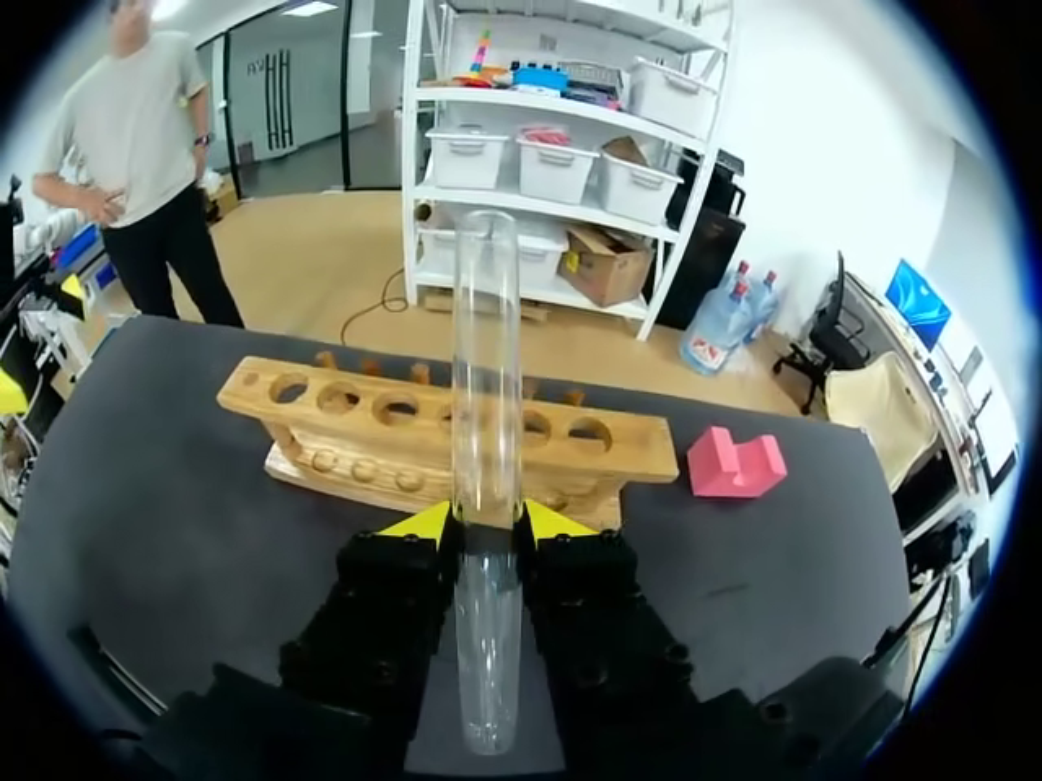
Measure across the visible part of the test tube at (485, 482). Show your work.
Real size ≈ 2.0 cm
Endpoints: (453, 482), (520, 482)
Size in the image = 520 - 453 = 67 px
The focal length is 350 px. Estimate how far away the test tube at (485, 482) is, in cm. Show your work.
Depth = focal length * real size / size in the image = 350 * 2.0 / 67 = 10.4 cm
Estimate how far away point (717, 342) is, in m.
1.36
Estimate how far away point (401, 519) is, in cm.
19.7
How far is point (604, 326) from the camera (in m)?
1.63
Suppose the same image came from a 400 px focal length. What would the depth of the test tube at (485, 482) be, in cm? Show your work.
Depth = focal length * real size / size in the image = 400 * 2.0 / 67 = 11.9 cm
